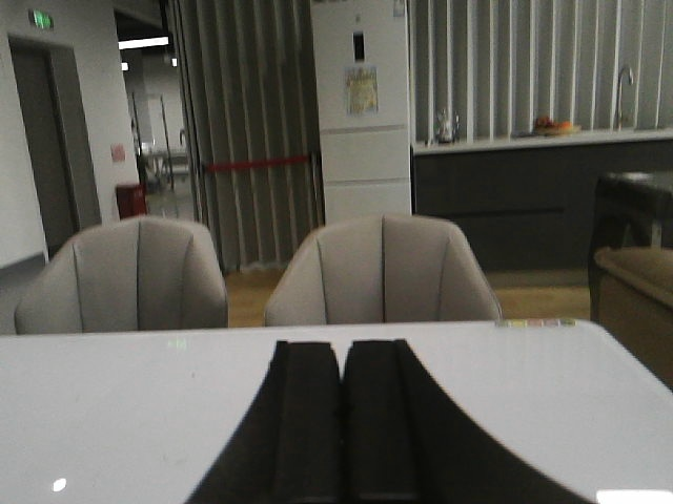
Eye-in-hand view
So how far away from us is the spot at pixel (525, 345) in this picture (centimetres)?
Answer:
84.6 cm
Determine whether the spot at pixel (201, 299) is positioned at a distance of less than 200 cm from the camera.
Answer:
Yes
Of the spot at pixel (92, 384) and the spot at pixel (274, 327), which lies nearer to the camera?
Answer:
The spot at pixel (92, 384)
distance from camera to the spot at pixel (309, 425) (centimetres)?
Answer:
8.5 cm
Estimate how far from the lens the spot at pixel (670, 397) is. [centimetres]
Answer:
66.8 cm
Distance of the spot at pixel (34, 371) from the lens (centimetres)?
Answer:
85.9 cm
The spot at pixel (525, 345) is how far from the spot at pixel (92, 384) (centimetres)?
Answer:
68.5 cm
